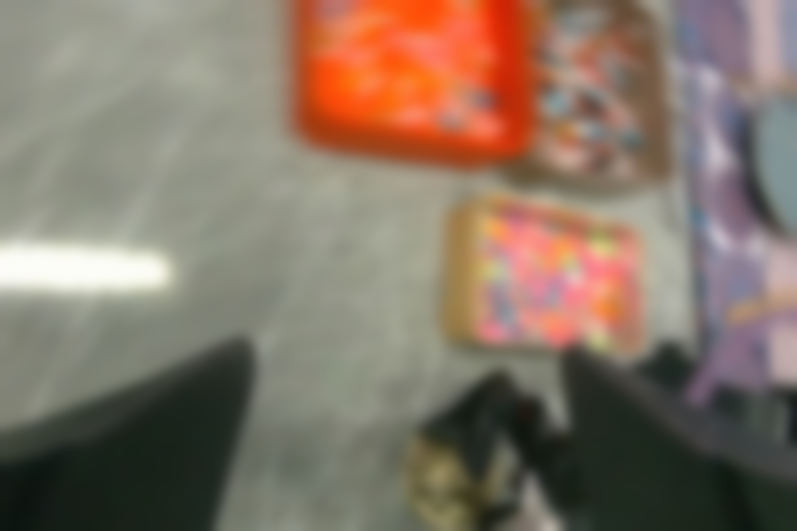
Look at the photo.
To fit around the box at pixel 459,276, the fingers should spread 12.6 centimeters.
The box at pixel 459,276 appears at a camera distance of 43.1 centimeters.
